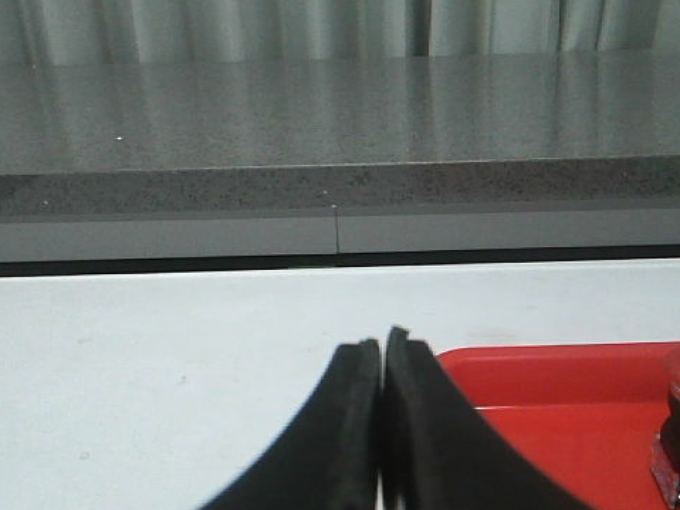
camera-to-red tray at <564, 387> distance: 427 millimeters
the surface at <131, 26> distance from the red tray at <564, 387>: 870 millimeters
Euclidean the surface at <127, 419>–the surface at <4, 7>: 835 millimeters
